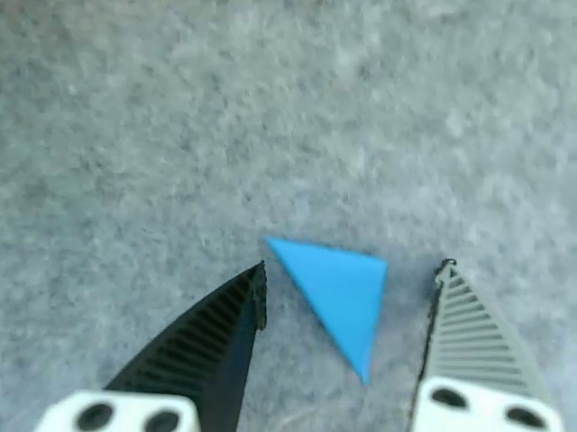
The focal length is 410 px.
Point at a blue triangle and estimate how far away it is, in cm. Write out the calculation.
Position in the image: (335, 289)
Opposite edges: (316, 312), (386, 264)
Span in the image = √((386 - 316)² + (312 - 264)²) = 85 px
Physical span ≈ 2.3 cm
Depth = focal length · physical span / span in the image = 410 · 2.3 / 85 = 11.1 cm
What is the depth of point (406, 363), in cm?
11.9
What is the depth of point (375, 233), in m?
0.121
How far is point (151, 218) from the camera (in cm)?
12.5
